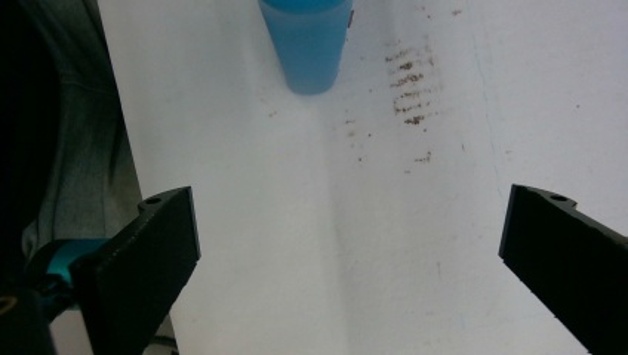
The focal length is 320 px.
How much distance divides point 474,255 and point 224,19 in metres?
0.290

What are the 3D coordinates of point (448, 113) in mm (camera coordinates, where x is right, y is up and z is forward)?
(113, 53, 269)

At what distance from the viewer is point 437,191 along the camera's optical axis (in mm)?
274

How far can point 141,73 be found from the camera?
0.868 ft

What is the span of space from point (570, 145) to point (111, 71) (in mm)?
506

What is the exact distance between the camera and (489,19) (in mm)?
264

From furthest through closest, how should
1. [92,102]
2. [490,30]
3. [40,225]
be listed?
1. [92,102]
2. [40,225]
3. [490,30]

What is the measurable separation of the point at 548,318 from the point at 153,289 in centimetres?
33.6

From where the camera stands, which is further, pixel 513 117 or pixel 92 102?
pixel 92 102

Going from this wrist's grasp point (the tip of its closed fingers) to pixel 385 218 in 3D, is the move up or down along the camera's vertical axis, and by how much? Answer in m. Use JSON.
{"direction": "down", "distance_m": 0.029}

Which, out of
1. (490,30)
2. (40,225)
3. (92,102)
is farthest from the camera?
(92,102)

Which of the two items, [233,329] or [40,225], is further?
[40,225]

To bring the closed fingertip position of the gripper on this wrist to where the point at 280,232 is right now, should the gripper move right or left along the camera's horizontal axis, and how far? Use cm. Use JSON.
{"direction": "left", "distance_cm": 3.7}

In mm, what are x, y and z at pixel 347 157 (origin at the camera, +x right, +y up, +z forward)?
(28, 16, 271)

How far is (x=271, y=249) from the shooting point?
10.84 inches

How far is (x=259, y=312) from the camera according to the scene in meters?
0.279

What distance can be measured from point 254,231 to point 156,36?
180 mm

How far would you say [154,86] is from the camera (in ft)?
0.871

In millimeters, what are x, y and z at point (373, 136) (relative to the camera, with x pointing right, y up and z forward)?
(50, 34, 270)

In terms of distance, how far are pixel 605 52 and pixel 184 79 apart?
0.351 meters

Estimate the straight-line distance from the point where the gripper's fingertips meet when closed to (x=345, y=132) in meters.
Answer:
0.164

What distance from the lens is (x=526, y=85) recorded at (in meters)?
0.268

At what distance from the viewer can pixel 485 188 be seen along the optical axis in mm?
274

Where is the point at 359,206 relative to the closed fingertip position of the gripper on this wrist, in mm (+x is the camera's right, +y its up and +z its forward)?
(30, -19, 161)

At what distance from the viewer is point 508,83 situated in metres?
0.268

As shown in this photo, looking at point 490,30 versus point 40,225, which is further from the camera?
point 40,225
